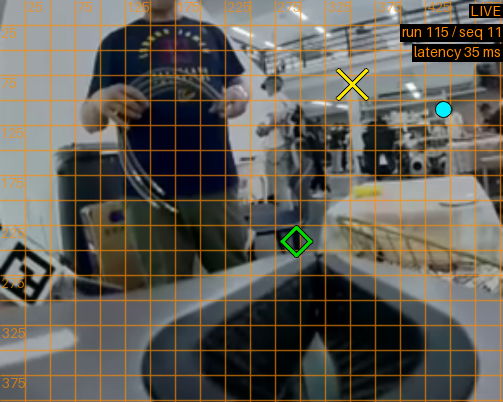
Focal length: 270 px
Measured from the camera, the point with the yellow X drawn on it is 5.3 m away.
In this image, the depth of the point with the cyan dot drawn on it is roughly 4.4 m.
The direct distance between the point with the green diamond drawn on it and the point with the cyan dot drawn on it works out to 4.9 m.
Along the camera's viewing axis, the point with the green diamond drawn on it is 1.8 m out.
